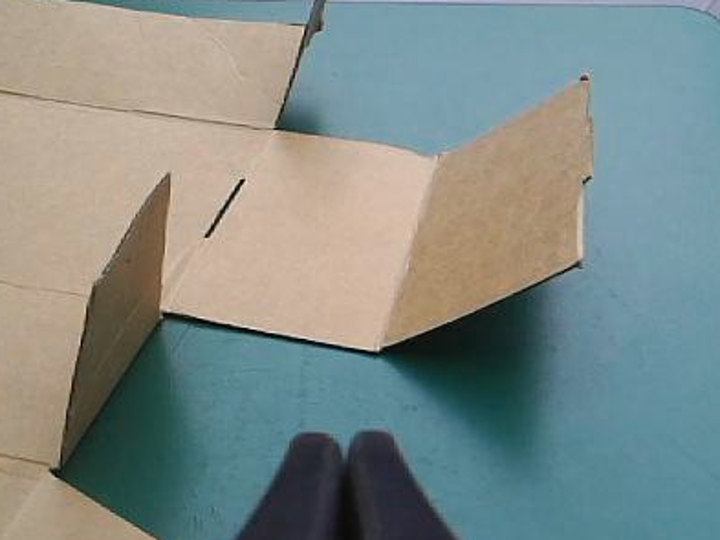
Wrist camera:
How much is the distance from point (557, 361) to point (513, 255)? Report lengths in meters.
~0.057 m
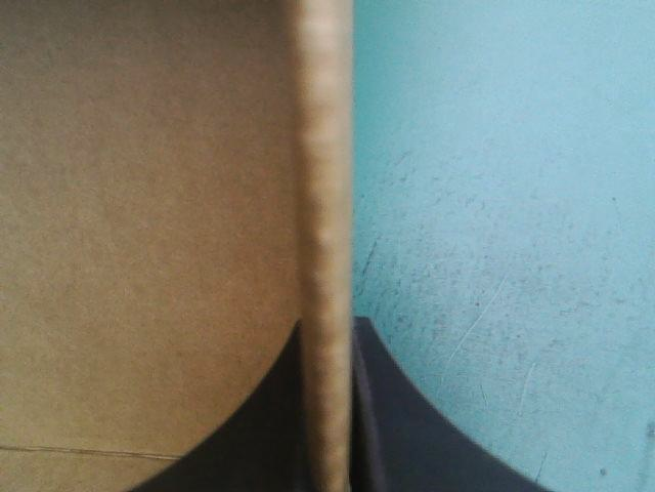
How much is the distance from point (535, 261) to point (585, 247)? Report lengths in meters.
~0.034 m
